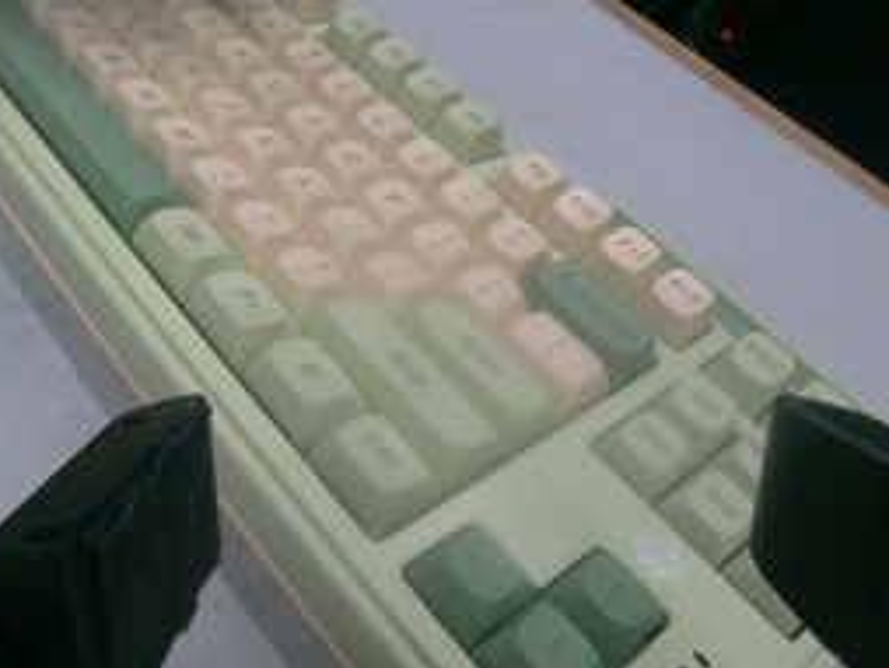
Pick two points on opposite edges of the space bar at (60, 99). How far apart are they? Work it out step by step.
Real size ~ 1.7 cm
Endpoints: (33, 122), (82, 82)
Apparent size = sqrt((82 - 33)**2 + (122 - 82)**2) = 63 px
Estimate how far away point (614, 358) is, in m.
0.183
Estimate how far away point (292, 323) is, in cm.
16.6
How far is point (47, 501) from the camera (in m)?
0.071
